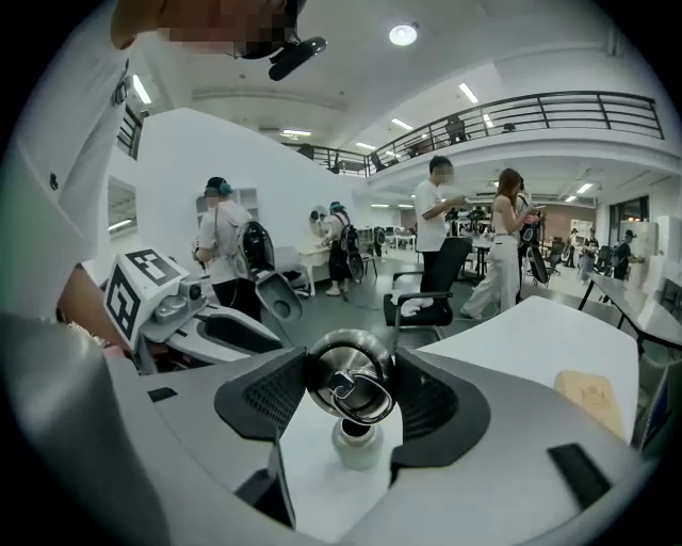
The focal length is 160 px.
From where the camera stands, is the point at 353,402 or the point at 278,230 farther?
the point at 278,230

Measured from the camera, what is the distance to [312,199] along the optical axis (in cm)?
281.4

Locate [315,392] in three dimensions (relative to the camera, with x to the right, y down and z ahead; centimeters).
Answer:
(-2.3, 8.6, 9.8)

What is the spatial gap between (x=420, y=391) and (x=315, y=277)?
3019 millimetres

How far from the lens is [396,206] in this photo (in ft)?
14.882

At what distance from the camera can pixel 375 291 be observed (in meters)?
2.853

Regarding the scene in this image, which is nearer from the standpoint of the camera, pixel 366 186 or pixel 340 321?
pixel 340 321

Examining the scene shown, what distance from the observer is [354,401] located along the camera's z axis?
0.299 ft

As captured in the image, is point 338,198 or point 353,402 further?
point 338,198

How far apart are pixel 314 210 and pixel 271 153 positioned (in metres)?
1.301

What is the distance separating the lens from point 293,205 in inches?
103.21

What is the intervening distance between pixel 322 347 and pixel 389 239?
484.0 cm

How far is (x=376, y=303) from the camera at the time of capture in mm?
2412

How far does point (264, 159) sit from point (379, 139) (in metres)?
3.437

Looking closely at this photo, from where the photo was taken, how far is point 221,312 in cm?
16.2

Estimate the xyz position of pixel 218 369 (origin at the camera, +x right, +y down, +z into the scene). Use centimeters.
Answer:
(-6.2, 4.6, 5.7)

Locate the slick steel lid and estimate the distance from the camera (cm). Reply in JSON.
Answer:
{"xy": [351, 387], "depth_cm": 8.8}

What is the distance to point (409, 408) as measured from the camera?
7.8 cm
